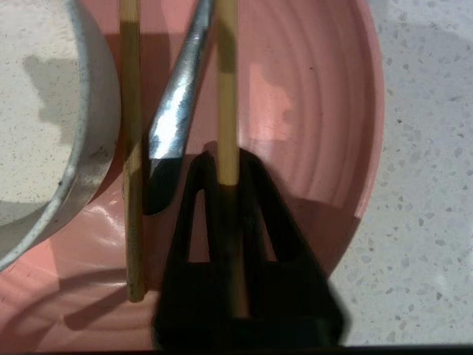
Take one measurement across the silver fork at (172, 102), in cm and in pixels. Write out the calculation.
True size ≈ 1.4 cm
Opposite edges: (160, 100), (193, 107)
Size in pixels = √((193 - 160)² + (107 - 100)²) = 34 px
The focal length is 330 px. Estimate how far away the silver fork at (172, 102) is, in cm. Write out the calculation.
Depth = focal length × true size / size in pixels = 330 × 1.4 / 34 = 13.6 cm
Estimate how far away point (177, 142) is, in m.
0.132
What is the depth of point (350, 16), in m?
0.109
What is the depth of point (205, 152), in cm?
13.4
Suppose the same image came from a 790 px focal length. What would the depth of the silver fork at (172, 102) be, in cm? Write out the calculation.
Depth = focal length × true size / size in pixels = 790 × 1.4 / 34 = 32.5 cm
